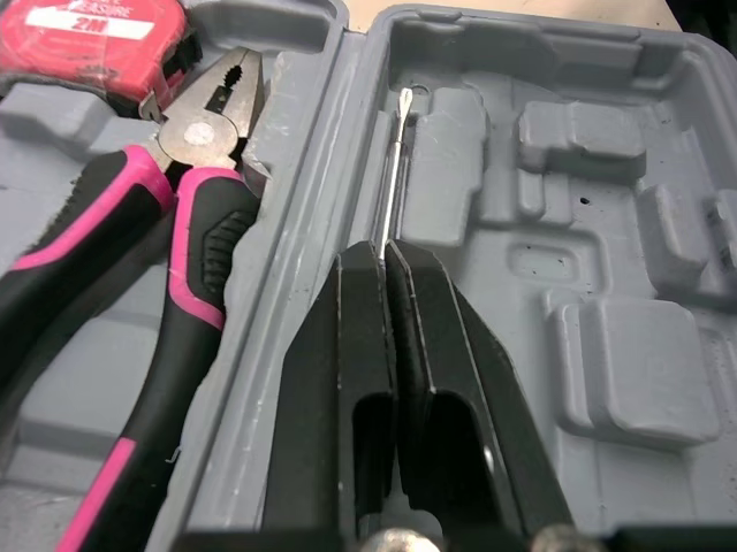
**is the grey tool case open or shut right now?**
It's open, with the molded insides of both halves showing.

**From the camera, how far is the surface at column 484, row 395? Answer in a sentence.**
The distance between the lens and the surface at column 484, row 395 is 2.3 inches.

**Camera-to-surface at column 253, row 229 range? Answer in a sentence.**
The surface at column 253, row 229 has a depth from the camera of 4.1 inches.

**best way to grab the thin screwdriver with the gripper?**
Close the fingers across its narrow shaft and lift straight up so it clears the molded tray.

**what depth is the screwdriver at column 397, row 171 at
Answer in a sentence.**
Along the camera's viewing axis, the screwdriver at column 397, row 171 is 4.9 inches out.

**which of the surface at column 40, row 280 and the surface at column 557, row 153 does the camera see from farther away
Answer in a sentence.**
Given the surface at column 40, row 280 and the surface at column 557, row 153, the farther one from the lens is the surface at column 557, row 153.

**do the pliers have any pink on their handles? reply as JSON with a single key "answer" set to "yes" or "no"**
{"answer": "yes"}

